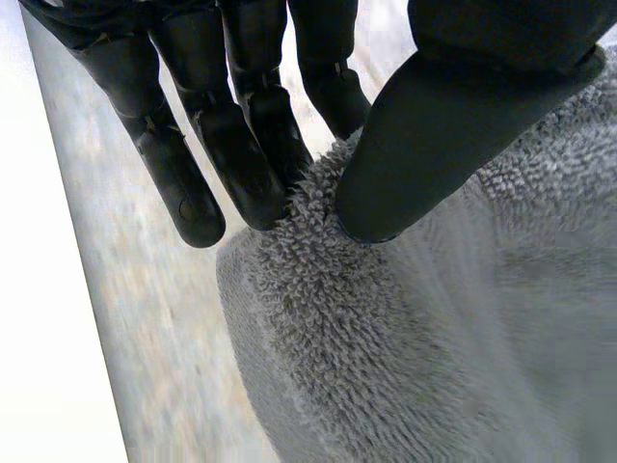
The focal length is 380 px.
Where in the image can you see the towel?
(405, 339)

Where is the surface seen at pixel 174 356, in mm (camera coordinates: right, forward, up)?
(-195, 542, -175)

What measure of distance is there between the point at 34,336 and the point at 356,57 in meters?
0.655

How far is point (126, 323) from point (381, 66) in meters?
0.590

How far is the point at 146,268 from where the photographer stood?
58.2cm

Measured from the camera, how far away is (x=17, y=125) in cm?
60.9

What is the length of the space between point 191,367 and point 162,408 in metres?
0.067

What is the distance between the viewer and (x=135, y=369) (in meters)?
0.541

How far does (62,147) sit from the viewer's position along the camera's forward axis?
0.657m

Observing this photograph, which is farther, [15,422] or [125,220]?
[125,220]

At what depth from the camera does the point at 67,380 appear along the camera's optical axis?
0.504m

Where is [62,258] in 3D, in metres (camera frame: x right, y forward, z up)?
(-0.379, 0.575, -0.037)

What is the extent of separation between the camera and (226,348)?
0.540 meters

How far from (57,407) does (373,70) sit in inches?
27.13

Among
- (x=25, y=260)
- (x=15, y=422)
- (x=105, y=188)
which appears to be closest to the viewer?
(x=15, y=422)

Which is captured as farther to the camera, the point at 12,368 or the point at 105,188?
the point at 105,188

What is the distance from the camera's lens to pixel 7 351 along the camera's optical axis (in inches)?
18.34

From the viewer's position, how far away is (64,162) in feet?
2.129
